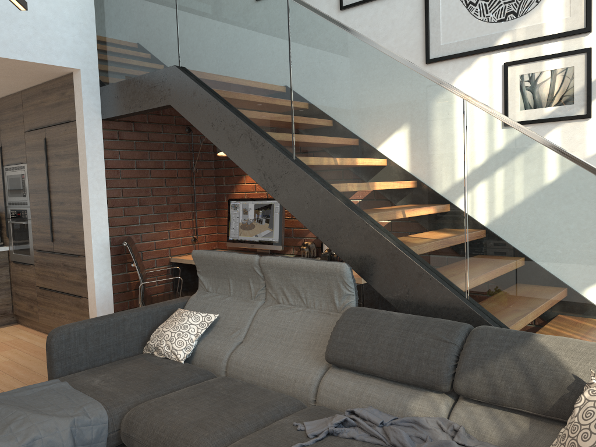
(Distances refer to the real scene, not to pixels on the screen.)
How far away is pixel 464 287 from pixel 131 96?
2944 mm

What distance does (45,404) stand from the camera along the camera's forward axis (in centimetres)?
237

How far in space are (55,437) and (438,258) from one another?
6.13 ft

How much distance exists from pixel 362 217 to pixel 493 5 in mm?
1771

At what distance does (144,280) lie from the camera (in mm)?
4165

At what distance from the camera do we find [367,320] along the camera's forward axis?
2470 millimetres

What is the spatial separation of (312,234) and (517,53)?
2.13m

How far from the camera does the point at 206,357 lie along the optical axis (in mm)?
2983

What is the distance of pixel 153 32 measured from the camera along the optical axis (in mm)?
3864

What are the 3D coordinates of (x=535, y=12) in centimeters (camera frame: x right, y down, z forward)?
(147, -131, 319)

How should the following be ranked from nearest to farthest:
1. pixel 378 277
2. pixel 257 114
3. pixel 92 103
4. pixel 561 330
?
1. pixel 561 330
2. pixel 378 277
3. pixel 257 114
4. pixel 92 103

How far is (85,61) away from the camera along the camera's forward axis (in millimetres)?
4247

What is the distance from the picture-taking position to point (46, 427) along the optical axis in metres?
2.15

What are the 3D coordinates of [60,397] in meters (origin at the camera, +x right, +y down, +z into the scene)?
(-1.12, 0.82, 2.44)

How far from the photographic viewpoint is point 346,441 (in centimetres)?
197

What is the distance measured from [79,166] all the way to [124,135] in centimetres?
47

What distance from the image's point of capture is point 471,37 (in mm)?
3462

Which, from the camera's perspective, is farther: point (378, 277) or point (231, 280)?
point (231, 280)

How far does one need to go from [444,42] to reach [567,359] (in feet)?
8.01

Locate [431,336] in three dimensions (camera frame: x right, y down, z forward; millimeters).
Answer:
(577, 489, 2229)

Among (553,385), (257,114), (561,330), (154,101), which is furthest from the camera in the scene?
(154,101)

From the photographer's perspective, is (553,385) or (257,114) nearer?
(553,385)

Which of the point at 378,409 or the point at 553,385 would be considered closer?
the point at 553,385
